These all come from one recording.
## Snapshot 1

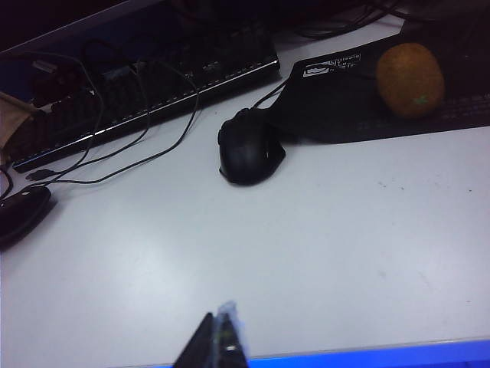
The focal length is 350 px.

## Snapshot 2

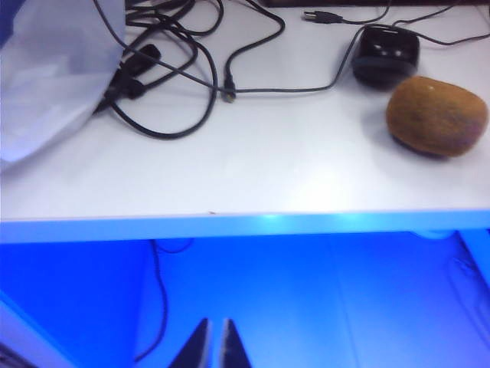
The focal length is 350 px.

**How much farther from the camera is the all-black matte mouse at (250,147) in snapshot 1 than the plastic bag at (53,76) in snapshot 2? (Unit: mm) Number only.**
66

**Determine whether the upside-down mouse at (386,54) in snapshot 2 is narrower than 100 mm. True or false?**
true

